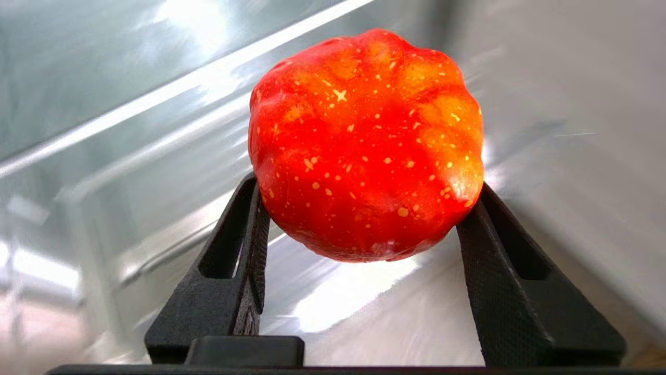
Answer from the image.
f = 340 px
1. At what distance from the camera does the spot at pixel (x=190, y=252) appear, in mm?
476
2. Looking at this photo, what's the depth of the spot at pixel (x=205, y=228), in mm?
472
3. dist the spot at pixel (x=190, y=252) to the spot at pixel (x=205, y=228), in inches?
1.7
